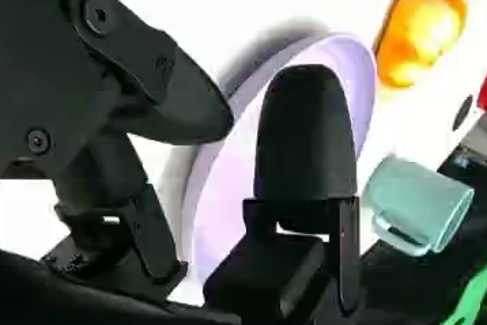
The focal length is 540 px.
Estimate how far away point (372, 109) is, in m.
0.410
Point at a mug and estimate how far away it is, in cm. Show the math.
Location: (415, 207)
Endpoints: (391, 247), (430, 170)
Apparent size = sqrt((430 - 391)**2 + (247 - 170)**2) = 86 px
True size ~ 9.1 cm
Depth = focal length * true size / apparent size = 540 * 9.1 / 86 = 57.1 cm
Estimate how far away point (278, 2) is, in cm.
29.4
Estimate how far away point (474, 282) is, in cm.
109.3
